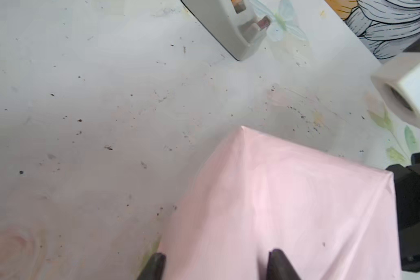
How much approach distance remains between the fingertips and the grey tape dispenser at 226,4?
Around 26.9 centimeters forward.
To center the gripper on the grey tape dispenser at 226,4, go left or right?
Easy: right.
